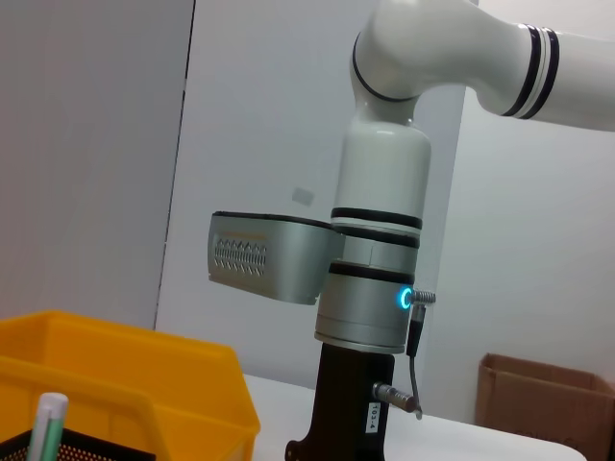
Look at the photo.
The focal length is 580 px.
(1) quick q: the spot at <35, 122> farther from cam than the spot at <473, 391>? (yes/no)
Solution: No.
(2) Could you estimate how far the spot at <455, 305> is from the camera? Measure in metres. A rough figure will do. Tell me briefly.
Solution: Somewhere near 2.6 m.
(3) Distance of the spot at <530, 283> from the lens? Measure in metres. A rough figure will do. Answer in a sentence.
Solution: The depth is 2.6 m.
